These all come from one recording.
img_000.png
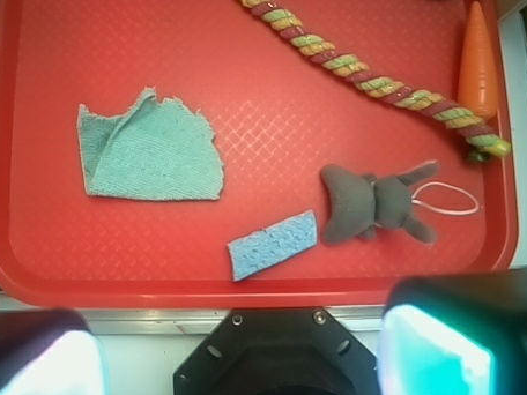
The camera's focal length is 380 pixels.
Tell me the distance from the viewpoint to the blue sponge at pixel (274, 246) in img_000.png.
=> 27.3 cm
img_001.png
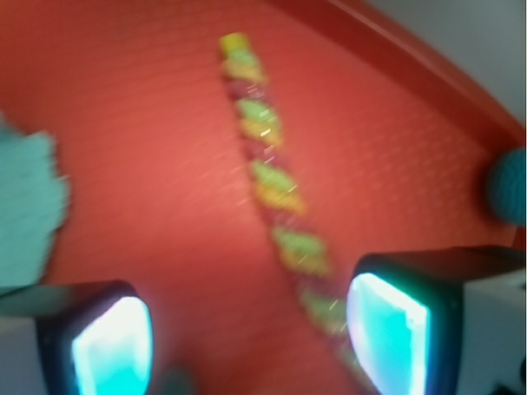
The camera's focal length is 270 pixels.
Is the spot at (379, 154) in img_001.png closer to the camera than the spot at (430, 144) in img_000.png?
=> yep
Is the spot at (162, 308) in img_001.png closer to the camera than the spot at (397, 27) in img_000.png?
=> yep
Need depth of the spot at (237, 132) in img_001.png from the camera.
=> 13.8 cm
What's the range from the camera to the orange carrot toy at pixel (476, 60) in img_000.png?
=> 29.4 cm
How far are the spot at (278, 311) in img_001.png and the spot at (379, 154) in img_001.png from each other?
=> 9.6 cm
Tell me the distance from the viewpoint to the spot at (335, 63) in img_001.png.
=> 14.4 cm
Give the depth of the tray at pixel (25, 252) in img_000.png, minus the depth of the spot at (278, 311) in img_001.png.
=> 14.9 cm
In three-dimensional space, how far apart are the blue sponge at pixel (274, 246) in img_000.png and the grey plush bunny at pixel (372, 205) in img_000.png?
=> 7.5 cm
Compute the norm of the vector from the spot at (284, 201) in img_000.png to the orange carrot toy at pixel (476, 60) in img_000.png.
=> 18.6 cm
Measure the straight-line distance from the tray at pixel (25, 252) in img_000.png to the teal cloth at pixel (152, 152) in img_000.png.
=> 12.8 cm
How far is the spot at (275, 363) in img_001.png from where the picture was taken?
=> 13.0 cm
